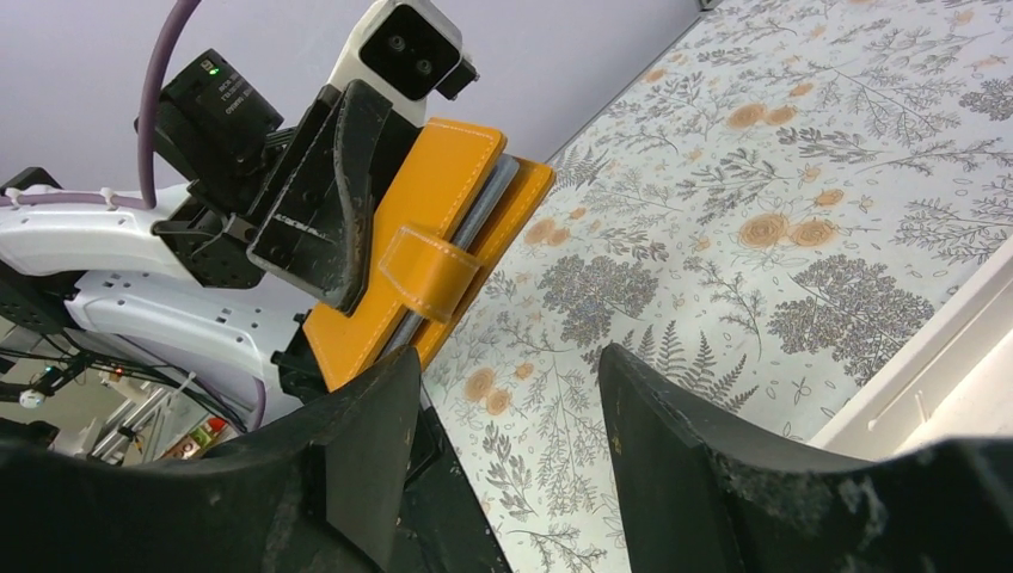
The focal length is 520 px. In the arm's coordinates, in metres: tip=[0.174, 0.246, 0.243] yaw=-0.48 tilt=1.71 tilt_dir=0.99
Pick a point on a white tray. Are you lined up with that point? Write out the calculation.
White tray: at (937, 396)
Spot straight below the gripper: below the picture
Offset right in the picture ≈ 0.122 m
Offset up in the picture ≈ 0.071 m
Picture right, in the arm's axes = (cos(yaw), sin(yaw)) = (cos(-0.48), sin(-0.48)) = (0.887, -0.462)
Picture up, in the arm's axes = (-sin(yaw), cos(yaw)) = (0.462, 0.887)
Move = offset right × picture right + offset up × picture up = 0.122 × (0.887, -0.462) + 0.071 × (0.462, 0.887) = (0.141, 0.007) m
Goal = tip + move = (0.174, 0.246) + (0.141, 0.007) = (0.315, 0.253) m
Distance to move = √(0.141² + 0.007²) = 0.141 m
Lined up (within 0.02 m)? 0.141 ≥ 0.02, so no
